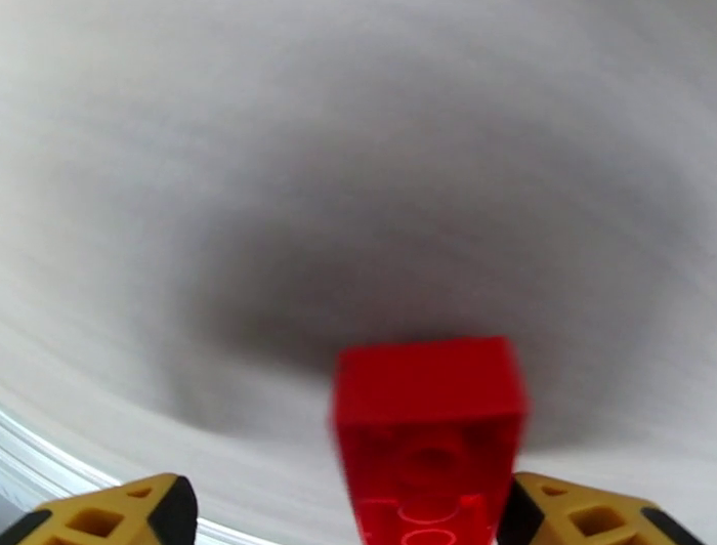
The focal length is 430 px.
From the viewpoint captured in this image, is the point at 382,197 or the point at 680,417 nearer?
the point at 382,197

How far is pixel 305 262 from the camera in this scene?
7.6cm

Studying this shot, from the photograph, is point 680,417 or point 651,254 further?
point 680,417

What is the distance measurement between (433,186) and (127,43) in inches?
2.30

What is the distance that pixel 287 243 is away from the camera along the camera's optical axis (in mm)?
74

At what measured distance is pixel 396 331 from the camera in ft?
0.268

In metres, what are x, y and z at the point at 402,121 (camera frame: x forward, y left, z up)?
(0.063, -0.007, 0.023)

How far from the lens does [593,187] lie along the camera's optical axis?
2.53 inches

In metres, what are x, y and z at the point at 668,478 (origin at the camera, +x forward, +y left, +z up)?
(0.105, -0.109, -0.070)

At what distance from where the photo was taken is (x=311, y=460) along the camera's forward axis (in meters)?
0.104

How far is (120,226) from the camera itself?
0.075 m

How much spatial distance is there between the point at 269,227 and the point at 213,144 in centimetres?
1.7

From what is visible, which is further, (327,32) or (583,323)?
(583,323)

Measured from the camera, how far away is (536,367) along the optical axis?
0.274 ft

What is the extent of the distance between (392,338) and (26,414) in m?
0.140

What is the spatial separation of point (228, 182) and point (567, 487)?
0.091 meters

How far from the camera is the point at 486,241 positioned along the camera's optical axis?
0.233 ft

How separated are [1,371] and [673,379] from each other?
0.674 feet

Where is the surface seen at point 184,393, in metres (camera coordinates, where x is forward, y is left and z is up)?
(0.096, 0.042, -0.029)

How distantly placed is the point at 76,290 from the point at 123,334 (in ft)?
0.052

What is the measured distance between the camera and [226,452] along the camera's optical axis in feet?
0.347
